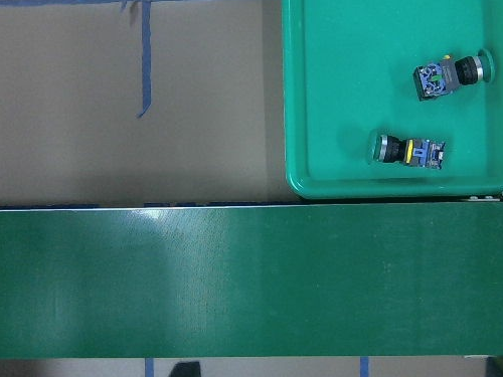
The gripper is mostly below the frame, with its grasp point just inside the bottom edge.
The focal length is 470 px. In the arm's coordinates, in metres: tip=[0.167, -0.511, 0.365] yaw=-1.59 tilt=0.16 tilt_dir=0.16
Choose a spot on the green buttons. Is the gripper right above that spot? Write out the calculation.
Green buttons: pixel (449, 72)
Going straight down, the gripper lands at: (328, 273)
Error right in the image ≈ 0.131 m
Error up in the image ≈ 0.205 m
Image right, in the arm's axes = (cos(yaw), sin(yaw)) = (cos(-1.59), sin(-1.59)) = (-0.019, -1.000)
Image up, in the arm's axes = (-sin(yaw), cos(yaw)) = (1.000, -0.019)
Move = error right * image right + error up * image up = 0.131 * (-0.019, -1.000) + 0.205 * (1.000, -0.019) = (0.203, -0.135) m
Target = tip + move = (0.167, -0.511) + (0.203, -0.135) = (0.370, -0.646) m
Length of the move = sqrt(0.203^2 + (-0.135)^2) = 0.244 m
Lined up (within 0.02 m)? 0.244 >= 0.02, so no
